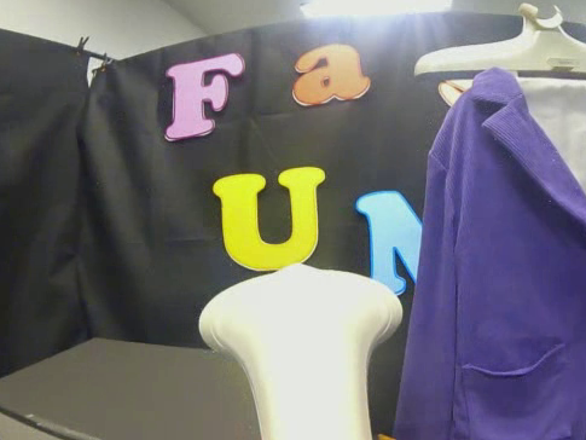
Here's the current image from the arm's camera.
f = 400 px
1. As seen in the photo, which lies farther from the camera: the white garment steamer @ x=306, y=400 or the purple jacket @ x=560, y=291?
the purple jacket
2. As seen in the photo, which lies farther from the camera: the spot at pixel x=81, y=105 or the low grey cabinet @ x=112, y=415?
the spot at pixel x=81, y=105
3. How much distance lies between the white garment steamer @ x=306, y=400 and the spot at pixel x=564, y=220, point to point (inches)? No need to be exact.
15 in
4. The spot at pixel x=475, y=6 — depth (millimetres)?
2494 mm
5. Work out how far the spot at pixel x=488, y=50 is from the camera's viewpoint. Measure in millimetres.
450 mm
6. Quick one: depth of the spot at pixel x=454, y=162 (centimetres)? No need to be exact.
43 cm
